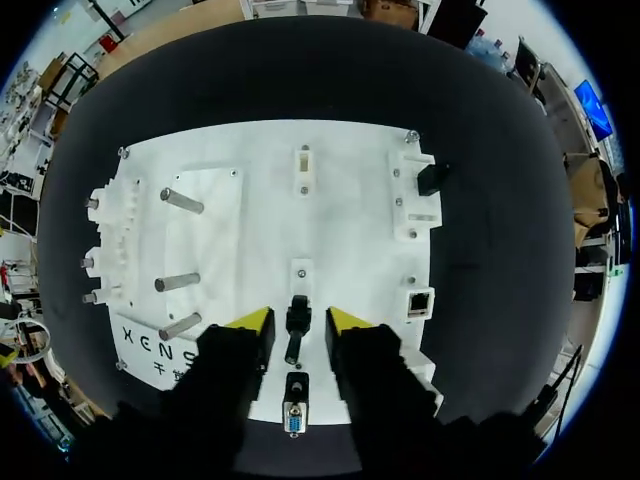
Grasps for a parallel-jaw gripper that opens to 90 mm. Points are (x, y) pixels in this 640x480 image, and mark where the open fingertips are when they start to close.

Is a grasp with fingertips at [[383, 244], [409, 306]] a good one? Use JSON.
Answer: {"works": false, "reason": "finger_hits_object"}

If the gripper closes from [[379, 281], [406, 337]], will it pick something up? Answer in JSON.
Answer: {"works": false, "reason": "slips"}

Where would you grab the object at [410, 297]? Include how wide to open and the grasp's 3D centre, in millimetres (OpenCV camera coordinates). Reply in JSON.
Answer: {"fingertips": [[384, 305], [436, 298]], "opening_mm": 43, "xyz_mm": [73, 48, 130]}

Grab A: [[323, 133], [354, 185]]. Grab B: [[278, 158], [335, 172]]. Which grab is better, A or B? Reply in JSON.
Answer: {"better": "B", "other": "misses"}

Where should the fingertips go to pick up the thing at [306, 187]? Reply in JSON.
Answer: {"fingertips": [[280, 173], [330, 174]]}

